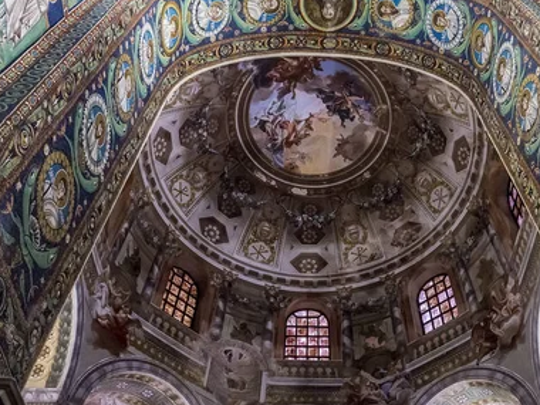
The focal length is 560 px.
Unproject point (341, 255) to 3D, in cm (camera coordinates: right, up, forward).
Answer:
(257, -188, 1970)

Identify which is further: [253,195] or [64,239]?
[253,195]

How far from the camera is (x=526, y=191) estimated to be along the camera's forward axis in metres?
9.03

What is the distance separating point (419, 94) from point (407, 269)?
584 centimetres

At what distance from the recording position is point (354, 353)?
16793 mm

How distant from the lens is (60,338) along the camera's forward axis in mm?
13150

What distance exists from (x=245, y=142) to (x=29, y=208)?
13499mm

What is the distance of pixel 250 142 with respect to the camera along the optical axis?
20055mm

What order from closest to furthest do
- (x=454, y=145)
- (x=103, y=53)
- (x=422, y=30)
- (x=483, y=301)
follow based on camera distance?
1. (x=103, y=53)
2. (x=422, y=30)
3. (x=483, y=301)
4. (x=454, y=145)

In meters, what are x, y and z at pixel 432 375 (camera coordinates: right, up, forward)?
(4.39, -4.68, 14.66)

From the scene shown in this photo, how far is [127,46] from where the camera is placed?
31.6 feet

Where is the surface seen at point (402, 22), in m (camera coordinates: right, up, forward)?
(2.90, 3.94, 11.97)

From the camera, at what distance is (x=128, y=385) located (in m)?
14.2

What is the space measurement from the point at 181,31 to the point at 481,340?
405 inches

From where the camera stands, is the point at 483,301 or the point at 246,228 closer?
the point at 483,301

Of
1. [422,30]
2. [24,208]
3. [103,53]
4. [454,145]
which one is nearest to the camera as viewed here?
[24,208]

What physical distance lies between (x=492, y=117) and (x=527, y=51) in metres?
1.55

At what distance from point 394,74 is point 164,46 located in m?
9.63

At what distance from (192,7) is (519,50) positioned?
6410mm

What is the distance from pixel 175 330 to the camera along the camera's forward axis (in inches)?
618

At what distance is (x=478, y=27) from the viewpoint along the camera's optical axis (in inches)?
424

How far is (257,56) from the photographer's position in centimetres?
1252

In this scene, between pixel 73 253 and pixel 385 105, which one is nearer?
pixel 73 253
